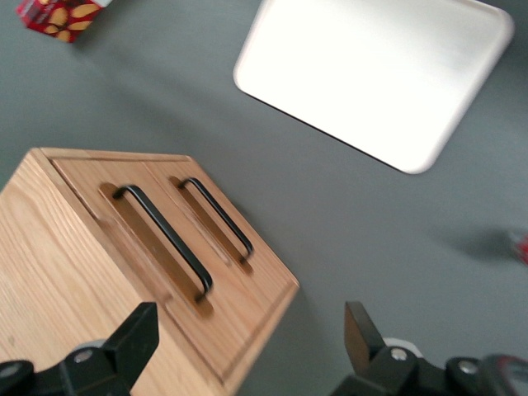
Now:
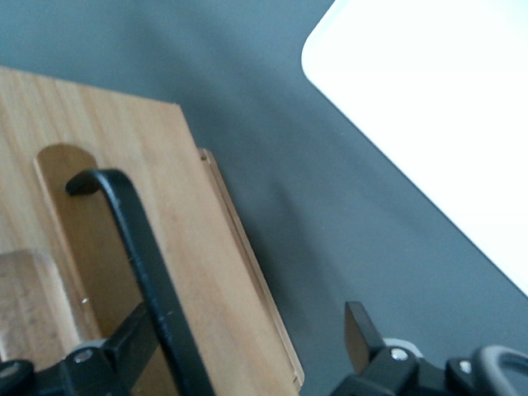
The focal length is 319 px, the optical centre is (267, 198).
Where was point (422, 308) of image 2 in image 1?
[348, 202]
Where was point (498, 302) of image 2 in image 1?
[382, 180]
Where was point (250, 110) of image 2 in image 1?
[211, 121]
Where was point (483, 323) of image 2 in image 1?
[380, 196]
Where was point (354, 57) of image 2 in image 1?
[265, 73]
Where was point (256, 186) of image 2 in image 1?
[229, 168]
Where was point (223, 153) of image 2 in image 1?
[200, 155]
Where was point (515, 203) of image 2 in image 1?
[370, 124]
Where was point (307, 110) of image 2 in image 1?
[247, 110]
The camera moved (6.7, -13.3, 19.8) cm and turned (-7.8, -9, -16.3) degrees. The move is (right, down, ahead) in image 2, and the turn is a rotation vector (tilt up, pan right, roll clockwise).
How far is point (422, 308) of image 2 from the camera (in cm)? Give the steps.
In image 1: (348, 202)
Lens distortion: small
With the camera's turn undone = (348, 202) rotated by (7.8, 9, 16.3) degrees = (405, 189)
Disparity in y = 189 - 308 = -119 px
Pixels from centre = 189 - 198 = -9 px
Depth = (focal length * move down - pixels from centre * move ahead) / disparity = (319 * (-13.3) - (-9) * 19.8) / (-119) = (-4242.7 - (-178.2)) / (-119) = -4064.5 / (-119) = 34.2 cm
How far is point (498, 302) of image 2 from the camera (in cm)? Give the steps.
In image 1: (382, 180)
Lens distortion: small
With the camera's turn undone = (382, 180) rotated by (7.8, 9, 16.3) degrees = (450, 177)
Disparity in y = 177 - 302 = -125 px
Pixels from centre = 177 - 198 = -21 px
Depth = (focal length * move down - pixels from centre * move ahead) / disparity = (319 * (-13.3) - (-21) * 19.8) / (-125) = (-4242.7 - (-415.8)) / (-125) = -3826.9 / (-125) = 30.6 cm
